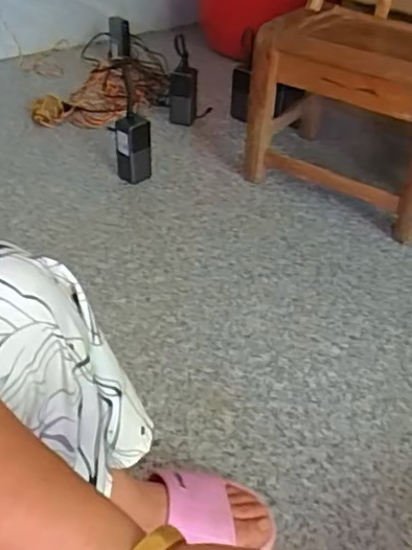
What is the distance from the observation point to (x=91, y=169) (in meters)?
1.24

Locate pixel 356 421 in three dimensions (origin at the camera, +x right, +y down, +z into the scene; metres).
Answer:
(0.188, 0.181, 0.797)

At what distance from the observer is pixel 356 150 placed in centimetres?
143.2

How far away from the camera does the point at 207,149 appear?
1.32m

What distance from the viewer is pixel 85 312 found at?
1.320 feet

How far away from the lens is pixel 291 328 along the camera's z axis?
917mm

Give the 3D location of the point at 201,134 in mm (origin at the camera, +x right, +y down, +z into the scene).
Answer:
(-11, -325, 1375)

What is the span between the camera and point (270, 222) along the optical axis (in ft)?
3.68

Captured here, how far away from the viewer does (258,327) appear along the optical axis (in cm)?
91.4

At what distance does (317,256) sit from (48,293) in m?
0.76

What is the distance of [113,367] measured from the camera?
0.44 metres

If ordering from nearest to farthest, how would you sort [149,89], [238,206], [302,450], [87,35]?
[302,450]
[238,206]
[149,89]
[87,35]

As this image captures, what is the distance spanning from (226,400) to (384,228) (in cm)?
50.7

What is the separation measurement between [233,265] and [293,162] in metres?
0.30

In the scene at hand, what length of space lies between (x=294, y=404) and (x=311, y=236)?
0.38 m

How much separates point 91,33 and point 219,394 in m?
1.32

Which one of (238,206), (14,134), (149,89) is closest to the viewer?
(238,206)

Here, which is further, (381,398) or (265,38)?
(265,38)

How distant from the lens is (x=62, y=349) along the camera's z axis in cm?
36.0

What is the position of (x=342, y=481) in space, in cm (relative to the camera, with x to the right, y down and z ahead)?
(15.5, 23.2, 73.2)

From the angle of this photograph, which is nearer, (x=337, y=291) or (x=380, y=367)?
(x=380, y=367)

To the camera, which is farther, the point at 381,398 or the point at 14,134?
the point at 14,134
